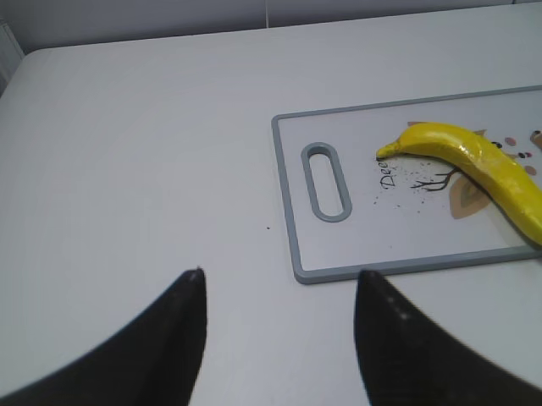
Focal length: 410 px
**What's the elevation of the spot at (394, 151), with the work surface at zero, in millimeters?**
about 15 mm

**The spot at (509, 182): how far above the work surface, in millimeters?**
about 30 mm

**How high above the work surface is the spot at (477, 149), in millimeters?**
about 34 mm

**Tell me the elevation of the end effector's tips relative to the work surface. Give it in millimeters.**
about 230 mm

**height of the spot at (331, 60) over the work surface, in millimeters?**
about 0 mm

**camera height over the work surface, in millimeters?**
about 343 mm

